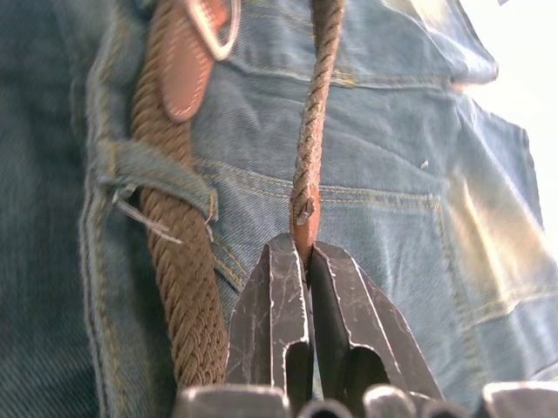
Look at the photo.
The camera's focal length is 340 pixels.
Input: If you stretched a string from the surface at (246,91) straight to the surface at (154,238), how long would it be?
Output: ~9.5 centimetres
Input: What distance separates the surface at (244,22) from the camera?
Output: ~18.7 centimetres
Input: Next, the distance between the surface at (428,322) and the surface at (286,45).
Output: ~19.0 centimetres
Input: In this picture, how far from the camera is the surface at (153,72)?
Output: ~13.2 centimetres
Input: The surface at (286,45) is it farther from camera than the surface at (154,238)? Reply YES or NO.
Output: YES
